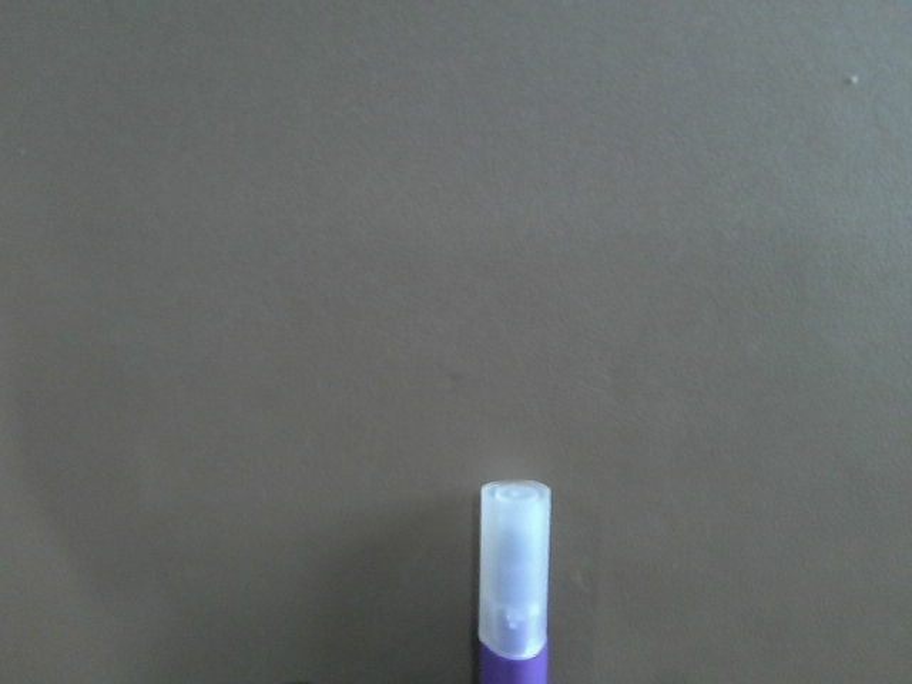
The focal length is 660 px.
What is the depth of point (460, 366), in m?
0.151
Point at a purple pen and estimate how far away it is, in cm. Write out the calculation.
Location: (515, 505)
Endpoints: (479, 581), (547, 582)
Span in the image = √((547 - 479)² + (582 - 581)²) = 68 px
Physical span ≈ 1.5 cm
Depth = focal length · physical span / span in the image = 660 · 1.5 / 68 = 14.6 cm
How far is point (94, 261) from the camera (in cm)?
14.6
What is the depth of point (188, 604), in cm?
15.6
